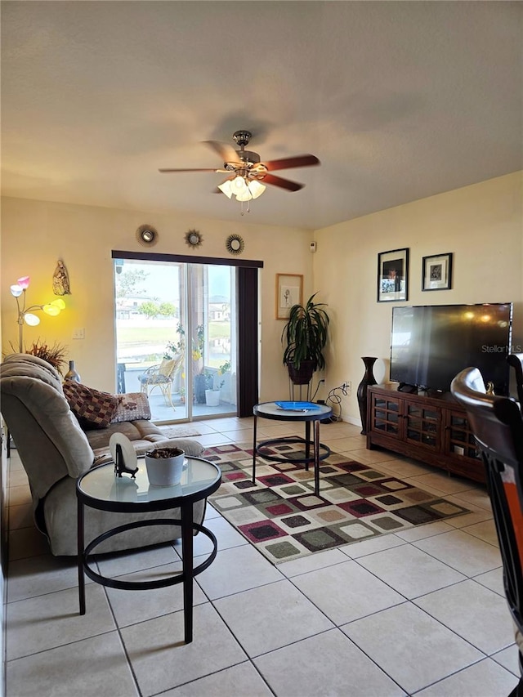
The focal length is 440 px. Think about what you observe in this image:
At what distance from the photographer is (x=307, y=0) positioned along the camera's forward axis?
1725 mm

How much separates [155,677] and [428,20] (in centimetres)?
279

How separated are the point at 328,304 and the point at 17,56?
174 inches

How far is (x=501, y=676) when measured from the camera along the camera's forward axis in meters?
1.58

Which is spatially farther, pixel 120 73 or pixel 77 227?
pixel 77 227

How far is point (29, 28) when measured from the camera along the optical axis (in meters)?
1.90

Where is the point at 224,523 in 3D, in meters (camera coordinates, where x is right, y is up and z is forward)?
(-0.24, -1.11, 2.79)

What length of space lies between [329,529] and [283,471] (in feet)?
3.54

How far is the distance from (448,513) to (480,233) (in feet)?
7.99

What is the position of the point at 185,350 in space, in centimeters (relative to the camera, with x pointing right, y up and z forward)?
(-97, -2, 564)

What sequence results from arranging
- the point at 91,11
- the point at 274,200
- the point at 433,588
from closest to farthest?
1. the point at 91,11
2. the point at 433,588
3. the point at 274,200

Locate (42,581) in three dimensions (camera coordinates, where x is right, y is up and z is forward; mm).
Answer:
(-1073, -1139, 2143)

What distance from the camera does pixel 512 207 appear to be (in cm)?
364

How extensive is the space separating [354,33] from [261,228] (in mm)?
3889

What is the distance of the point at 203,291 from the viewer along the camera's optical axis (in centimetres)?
577

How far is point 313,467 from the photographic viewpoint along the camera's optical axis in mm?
3893

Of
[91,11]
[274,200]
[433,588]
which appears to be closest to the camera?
[91,11]

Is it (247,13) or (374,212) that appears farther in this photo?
(374,212)

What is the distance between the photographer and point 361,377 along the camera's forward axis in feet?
17.7

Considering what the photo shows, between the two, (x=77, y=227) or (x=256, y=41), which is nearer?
(x=256, y=41)

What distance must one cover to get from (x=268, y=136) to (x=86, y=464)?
92.7 inches

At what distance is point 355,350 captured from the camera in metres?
5.47

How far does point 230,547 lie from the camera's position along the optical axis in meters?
2.49
